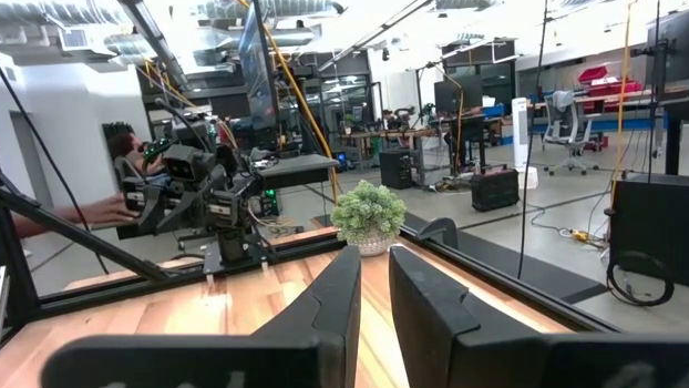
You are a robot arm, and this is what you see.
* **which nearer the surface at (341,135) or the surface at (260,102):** the surface at (260,102)
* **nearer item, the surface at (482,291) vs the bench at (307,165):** the surface at (482,291)
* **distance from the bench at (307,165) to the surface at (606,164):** 4.7 m
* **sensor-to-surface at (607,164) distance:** 4.4 m
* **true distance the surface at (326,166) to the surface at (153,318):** 0.7 m
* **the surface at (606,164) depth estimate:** 4.4 m
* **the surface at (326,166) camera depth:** 1.2 m
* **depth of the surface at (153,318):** 0.6 m
